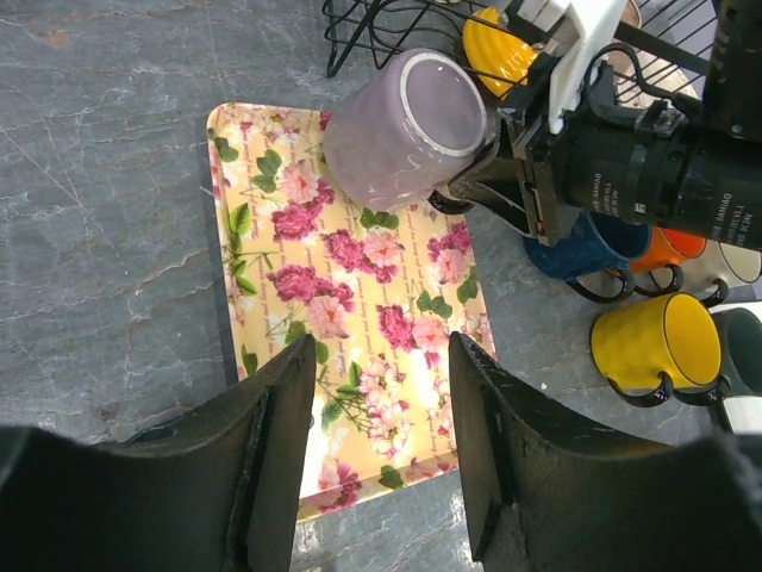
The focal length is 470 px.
### Left of the end effector or right of it, where's the yellow mug at pixel (655, 346)?
right

### is the rectangular pink-and-yellow floral tray at pixel (298, 274) more right than the gripper fingers
True or false?
false

### Straight-line distance, gripper fingertips to the dark blue mug at pixel (589, 250)?
324 millimeters

### How much farther forward along the gripper's pointing direction is the yellow mug at pixel (655, 346) than the fingertips?
143 millimeters

### By how much should the gripper move forward to bring its tips level with the rectangular pink-and-yellow floral tray at pixel (298, 274)?
146 millimeters

